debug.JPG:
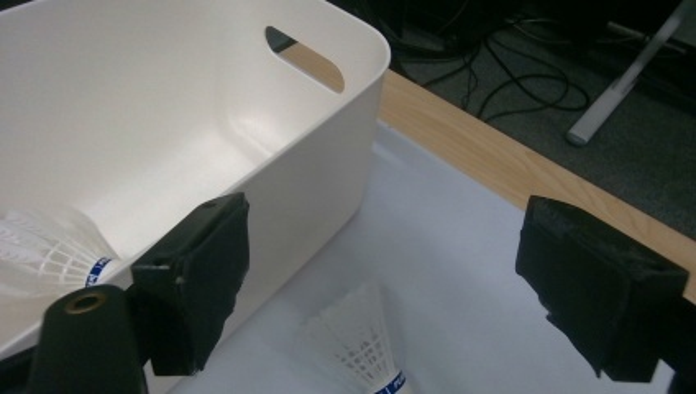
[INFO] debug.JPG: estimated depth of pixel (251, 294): 21.6 cm.
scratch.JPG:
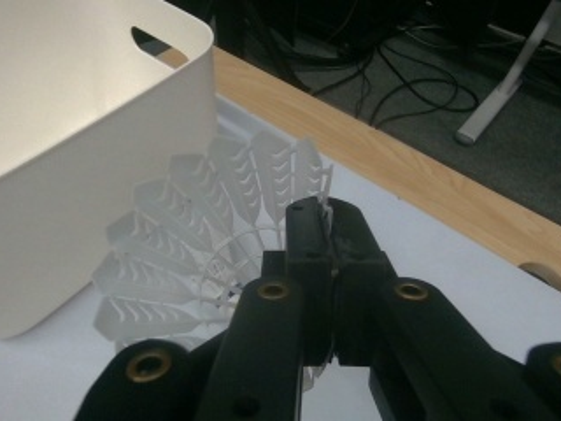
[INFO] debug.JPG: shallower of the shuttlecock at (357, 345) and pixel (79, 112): The shuttlecock at (357, 345).
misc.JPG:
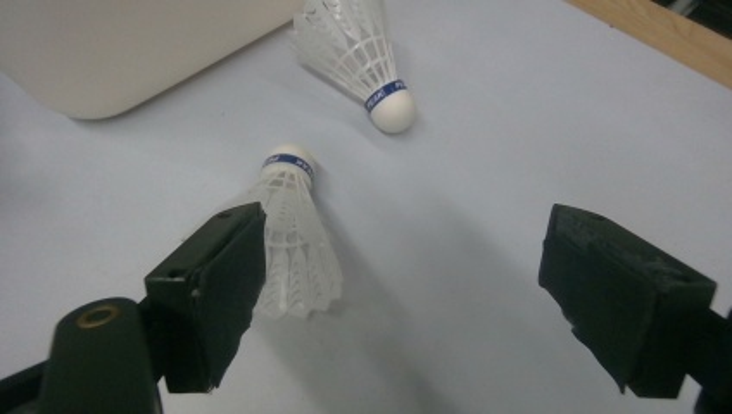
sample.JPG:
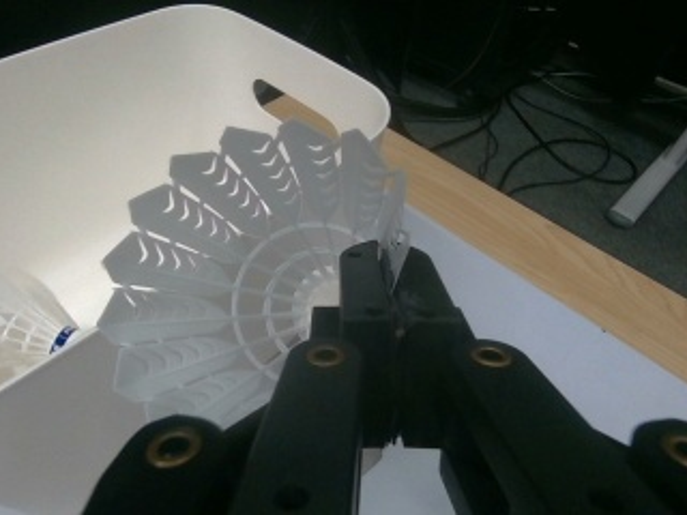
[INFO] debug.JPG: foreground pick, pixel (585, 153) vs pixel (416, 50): Pixel (585, 153).
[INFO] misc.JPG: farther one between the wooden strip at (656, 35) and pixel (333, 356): The wooden strip at (656, 35).
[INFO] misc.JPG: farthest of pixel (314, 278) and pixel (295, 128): Pixel (295, 128).
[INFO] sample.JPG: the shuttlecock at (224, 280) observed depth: 16.1 cm.
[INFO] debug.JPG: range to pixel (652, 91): 140.3 cm.
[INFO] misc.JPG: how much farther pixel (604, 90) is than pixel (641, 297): 18.2 cm.
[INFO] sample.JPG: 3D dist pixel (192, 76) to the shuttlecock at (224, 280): 22.6 cm.
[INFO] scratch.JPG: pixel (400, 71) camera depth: 160.8 cm.
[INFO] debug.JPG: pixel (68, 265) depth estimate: 22.6 cm.
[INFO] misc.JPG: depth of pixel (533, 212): 20.0 cm.
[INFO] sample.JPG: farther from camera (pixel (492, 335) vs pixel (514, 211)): Pixel (514, 211).
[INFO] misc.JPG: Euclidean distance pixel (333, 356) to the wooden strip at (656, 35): 36.1 cm.
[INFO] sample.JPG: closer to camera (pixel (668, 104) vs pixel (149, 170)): Pixel (149, 170).
